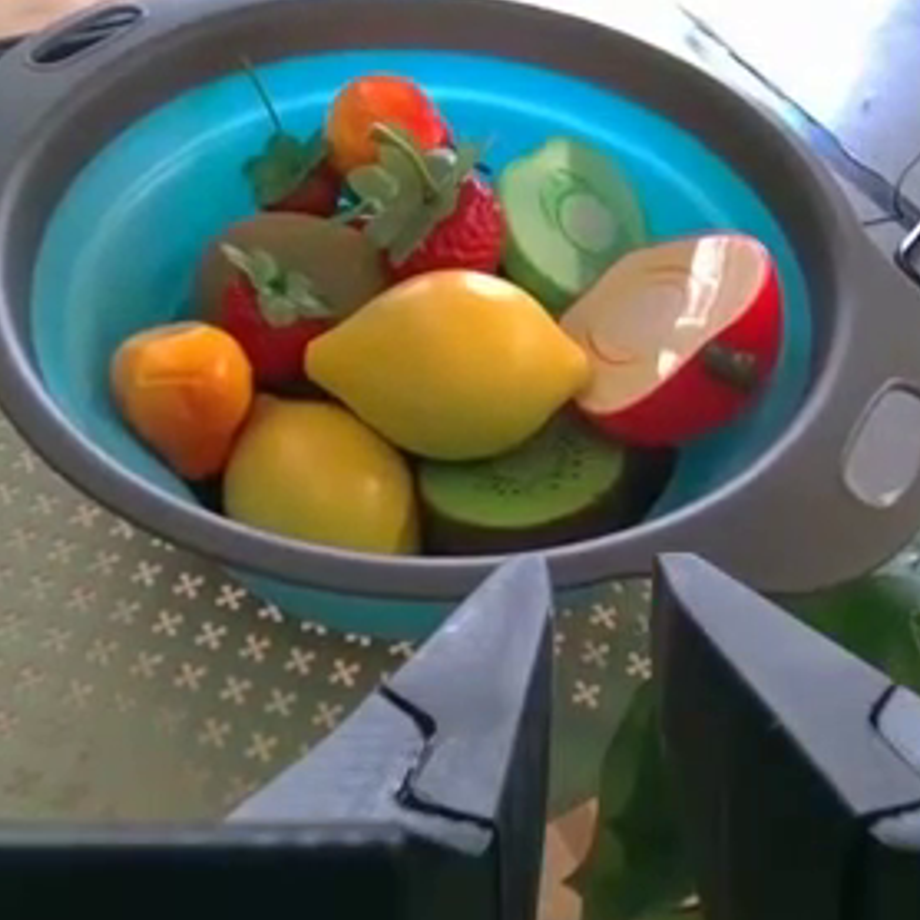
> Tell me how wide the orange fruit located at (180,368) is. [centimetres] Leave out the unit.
2.8
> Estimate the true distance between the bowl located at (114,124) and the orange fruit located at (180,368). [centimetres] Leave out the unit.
7.6
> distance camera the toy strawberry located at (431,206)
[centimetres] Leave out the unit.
25.1
